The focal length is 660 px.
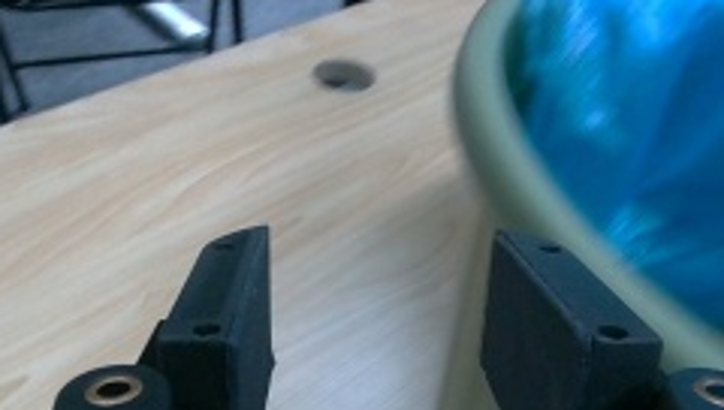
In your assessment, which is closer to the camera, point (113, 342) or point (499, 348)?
point (499, 348)

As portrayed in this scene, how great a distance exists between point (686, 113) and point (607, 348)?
11.3cm

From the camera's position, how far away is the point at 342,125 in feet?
1.57

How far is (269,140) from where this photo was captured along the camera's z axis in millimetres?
453

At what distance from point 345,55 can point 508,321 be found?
1.599 feet

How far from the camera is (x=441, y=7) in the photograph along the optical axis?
0.65 metres

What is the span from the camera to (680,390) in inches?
2.54

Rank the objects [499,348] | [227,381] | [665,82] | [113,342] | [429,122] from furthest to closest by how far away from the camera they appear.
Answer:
1. [429,122]
2. [113,342]
3. [665,82]
4. [499,348]
5. [227,381]

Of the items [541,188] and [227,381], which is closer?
[227,381]

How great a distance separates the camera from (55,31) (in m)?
1.68

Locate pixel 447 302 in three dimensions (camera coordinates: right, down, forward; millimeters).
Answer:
(46, 54, 358)

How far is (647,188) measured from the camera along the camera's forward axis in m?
0.17

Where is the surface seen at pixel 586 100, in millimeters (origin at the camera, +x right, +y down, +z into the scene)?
(55, -25, 167)

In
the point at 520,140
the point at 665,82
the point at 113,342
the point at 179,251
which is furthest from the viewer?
the point at 179,251

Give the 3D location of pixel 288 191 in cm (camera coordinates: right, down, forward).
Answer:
(-4.7, -0.8, 41.4)

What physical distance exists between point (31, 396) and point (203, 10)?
1673 mm

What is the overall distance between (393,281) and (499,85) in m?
0.23

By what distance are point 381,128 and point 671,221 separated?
1.062ft

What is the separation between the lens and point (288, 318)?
337 mm

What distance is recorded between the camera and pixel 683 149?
16.4cm

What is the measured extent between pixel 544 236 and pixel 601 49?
8.6 cm

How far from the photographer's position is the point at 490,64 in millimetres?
146

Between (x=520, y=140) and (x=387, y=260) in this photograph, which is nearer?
(x=520, y=140)
